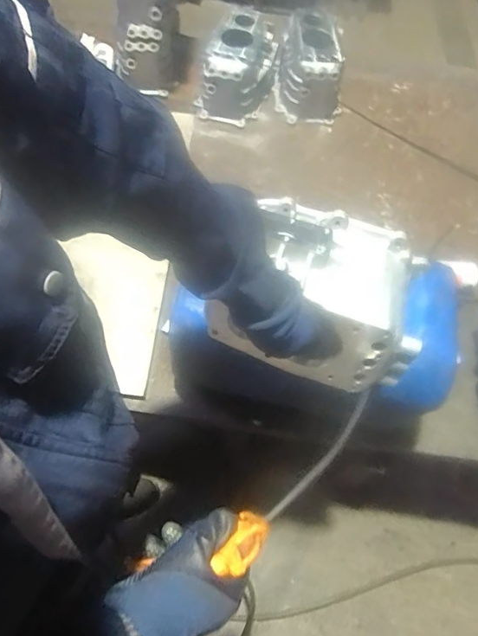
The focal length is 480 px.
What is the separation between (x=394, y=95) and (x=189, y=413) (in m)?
1.151

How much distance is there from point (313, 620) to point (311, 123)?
1319 mm

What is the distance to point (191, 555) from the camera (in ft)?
1.198

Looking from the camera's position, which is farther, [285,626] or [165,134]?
[285,626]

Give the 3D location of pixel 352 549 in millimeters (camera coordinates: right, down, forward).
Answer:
(310, 634, 1321)

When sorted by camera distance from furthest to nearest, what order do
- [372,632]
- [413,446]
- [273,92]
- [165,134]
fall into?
[273,92]
[372,632]
[413,446]
[165,134]

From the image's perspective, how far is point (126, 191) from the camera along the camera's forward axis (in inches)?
13.73

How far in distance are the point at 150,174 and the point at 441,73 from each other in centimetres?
162.4

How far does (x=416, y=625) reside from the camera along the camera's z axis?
1.255 metres

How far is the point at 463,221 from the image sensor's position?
125.6 centimetres

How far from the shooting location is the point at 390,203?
4.166ft

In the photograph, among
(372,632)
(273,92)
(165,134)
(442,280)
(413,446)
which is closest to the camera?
(165,134)

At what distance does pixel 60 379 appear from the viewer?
286 millimetres

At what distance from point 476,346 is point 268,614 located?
0.840 meters

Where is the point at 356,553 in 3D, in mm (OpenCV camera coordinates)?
(317, 640, 1314)

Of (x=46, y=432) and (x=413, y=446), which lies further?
(x=413, y=446)

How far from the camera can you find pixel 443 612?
4.184 feet

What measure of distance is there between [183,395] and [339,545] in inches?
28.27

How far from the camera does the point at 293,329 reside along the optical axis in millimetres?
528

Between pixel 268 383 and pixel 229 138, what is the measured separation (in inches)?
29.15

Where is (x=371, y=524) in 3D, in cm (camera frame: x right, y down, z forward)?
(36.9, 58.1, 136.0)

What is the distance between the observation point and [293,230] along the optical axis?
61.8 centimetres

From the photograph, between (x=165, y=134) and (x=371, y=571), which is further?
(x=371, y=571)
